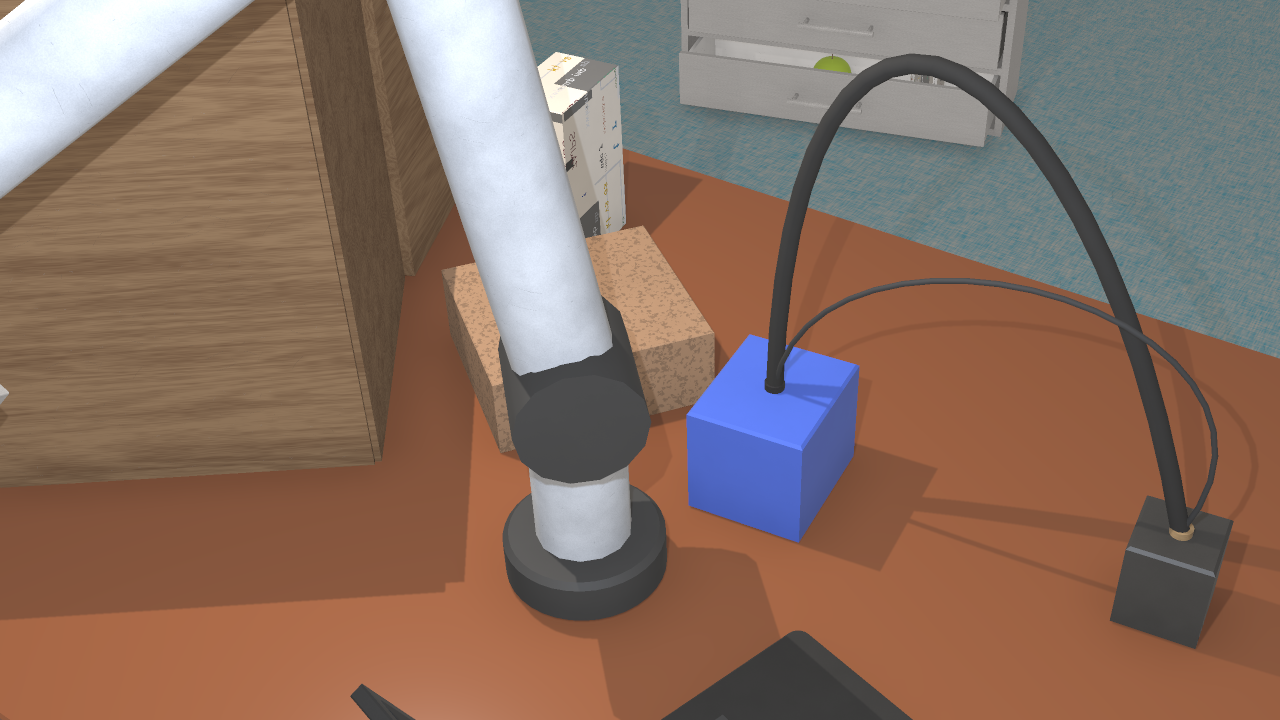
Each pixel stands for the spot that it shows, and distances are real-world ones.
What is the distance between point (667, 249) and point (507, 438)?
0.949 ft

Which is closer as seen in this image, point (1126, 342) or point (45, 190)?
point (1126, 342)

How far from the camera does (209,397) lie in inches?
41.69

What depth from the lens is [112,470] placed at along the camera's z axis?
1.095 metres

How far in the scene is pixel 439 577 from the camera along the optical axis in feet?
3.320

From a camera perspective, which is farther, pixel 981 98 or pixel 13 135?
pixel 981 98

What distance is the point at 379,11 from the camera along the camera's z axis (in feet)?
3.789

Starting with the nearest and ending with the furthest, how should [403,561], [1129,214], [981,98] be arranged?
[981,98] < [403,561] < [1129,214]

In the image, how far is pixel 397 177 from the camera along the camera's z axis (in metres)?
1.233

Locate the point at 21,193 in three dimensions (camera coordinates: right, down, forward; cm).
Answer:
(-39.1, -10.5, 95.2)

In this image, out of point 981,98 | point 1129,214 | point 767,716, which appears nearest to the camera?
point 981,98

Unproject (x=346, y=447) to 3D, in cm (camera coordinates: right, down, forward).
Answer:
(-21.3, 6.4, 109.3)

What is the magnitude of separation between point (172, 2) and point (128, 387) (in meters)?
0.426

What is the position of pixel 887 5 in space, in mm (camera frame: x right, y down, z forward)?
(442, -634, 2694)

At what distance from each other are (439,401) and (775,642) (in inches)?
13.97

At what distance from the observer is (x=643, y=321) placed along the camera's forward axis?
3.686 feet

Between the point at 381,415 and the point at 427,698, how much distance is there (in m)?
0.260

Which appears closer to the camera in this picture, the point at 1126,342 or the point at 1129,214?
the point at 1126,342

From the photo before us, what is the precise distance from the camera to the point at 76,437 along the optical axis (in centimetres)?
107.5

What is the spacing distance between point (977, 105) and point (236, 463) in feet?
6.442

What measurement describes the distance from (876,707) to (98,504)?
1.871 ft

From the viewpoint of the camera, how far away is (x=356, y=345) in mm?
1042

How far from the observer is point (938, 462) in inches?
42.69
